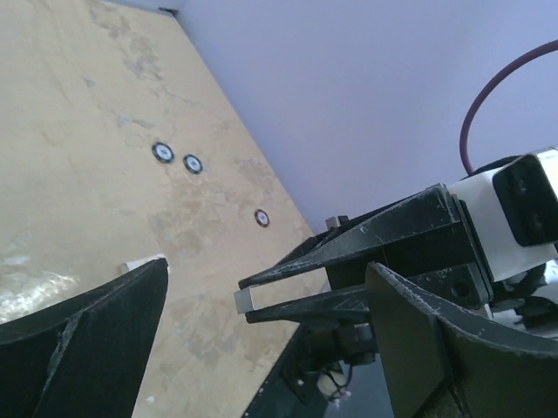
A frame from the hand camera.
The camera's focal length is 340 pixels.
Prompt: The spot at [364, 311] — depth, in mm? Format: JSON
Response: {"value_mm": 188}

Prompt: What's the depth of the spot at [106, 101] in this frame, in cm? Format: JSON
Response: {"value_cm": 52.0}

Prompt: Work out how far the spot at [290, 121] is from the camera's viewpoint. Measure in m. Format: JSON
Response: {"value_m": 0.795}

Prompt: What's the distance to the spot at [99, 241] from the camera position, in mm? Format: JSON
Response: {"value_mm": 413}

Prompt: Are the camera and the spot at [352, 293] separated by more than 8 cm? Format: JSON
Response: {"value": true}

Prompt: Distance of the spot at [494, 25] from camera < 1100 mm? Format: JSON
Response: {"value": true}

